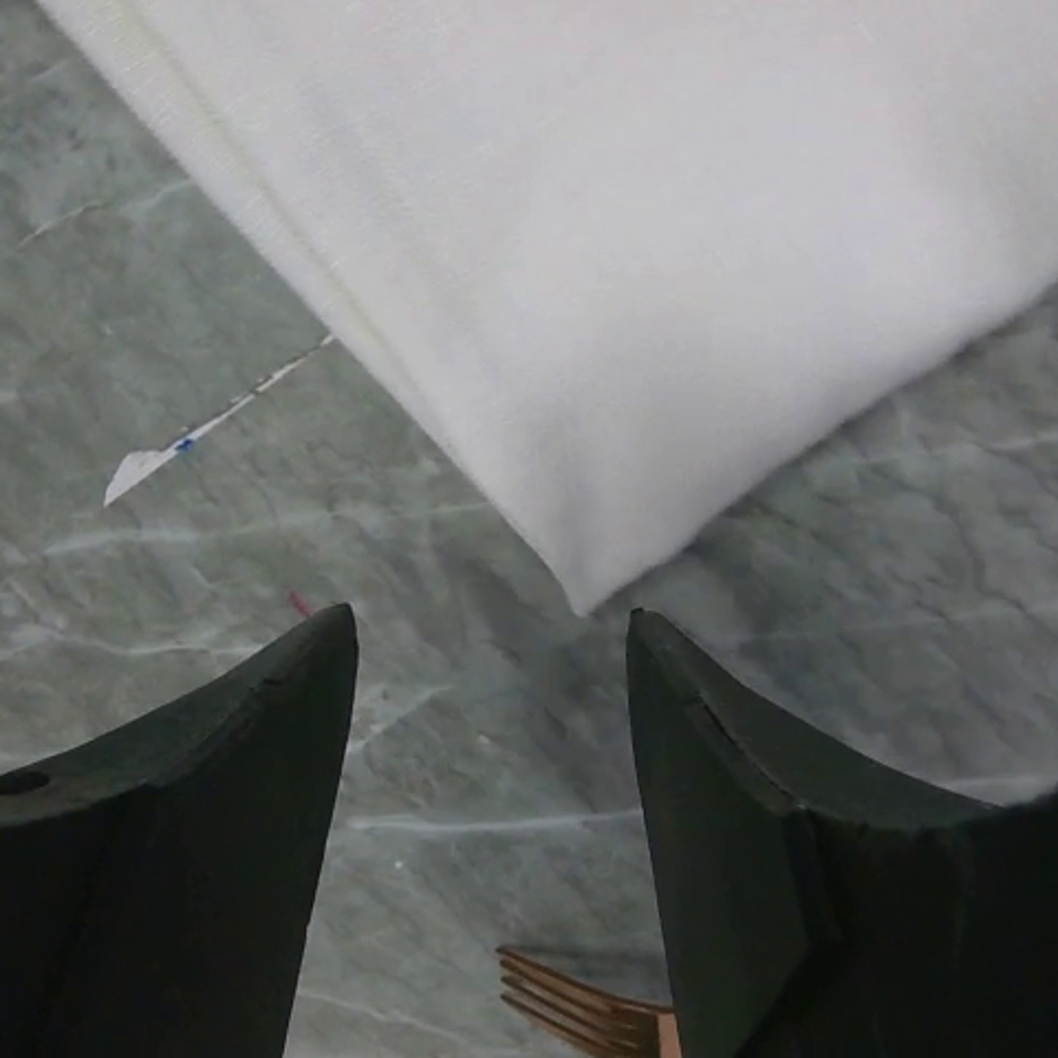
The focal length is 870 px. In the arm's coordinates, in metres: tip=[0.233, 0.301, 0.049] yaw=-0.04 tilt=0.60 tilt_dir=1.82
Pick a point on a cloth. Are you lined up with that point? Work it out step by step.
Cloth: at (635, 241)
Where the gripper would land, going straight down: (525, 562)
Gap right in the image ≈ 0.021 m
Gap up in the image ≈ 0.064 m
Image right, in the arm's axes = (cos(yaw), sin(yaw)) = (cos(-0.04), sin(-0.04)) = (0.999, -0.040)
Image up, in the arm's axes = (-sin(yaw), cos(yaw)) = (0.040, 0.999)
Move = gap right × image right + gap up × image up = 0.021 × (0.999, -0.040) + 0.064 × (0.040, 0.999) = (0.024, 0.063) m
Target = tip + move = (0.233, 0.301) + (0.024, 0.063) = (0.257, 0.364) m
Distance to move = √(0.024² + 0.063²) = 0.067 m
Lined up (within 0.02 m)? 0.067 ≥ 0.02, so no
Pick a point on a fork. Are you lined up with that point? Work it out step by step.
Fork: at (600, 1023)
Where the gripper would land, going straight down: (525, 562)
Gap right in the image ≈ 0.021 m
Gap up in the image ≈ -0.113 m
Image right, in the arm's axes = (cos(yaw), sin(yaw)) = (cos(-0.04), sin(-0.04)) = (0.999, -0.040)
Image up, in the arm's axes = (-sin(yaw), cos(yaw)) = (0.040, 0.999)
Move = gap right × image right + gap up × image up = 0.021 × (0.999, -0.040) + (-0.113) × (0.040, 0.999) = (0.016, -0.114) m
Target = tip + move = (0.233, 0.301) + (0.016, -0.114) = (0.249, 0.187) m
Distance to move = √(0.016² + (-0.114)²) = 0.115 m
Lined up (within 0.02 m)? 0.115 ≥ 0.02, so no
